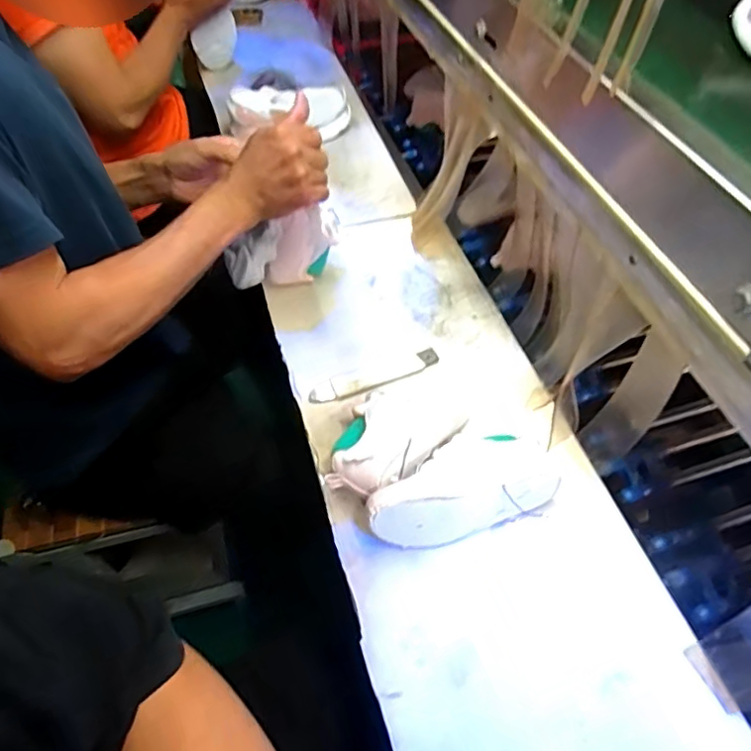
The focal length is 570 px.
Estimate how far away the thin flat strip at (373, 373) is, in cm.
69.2
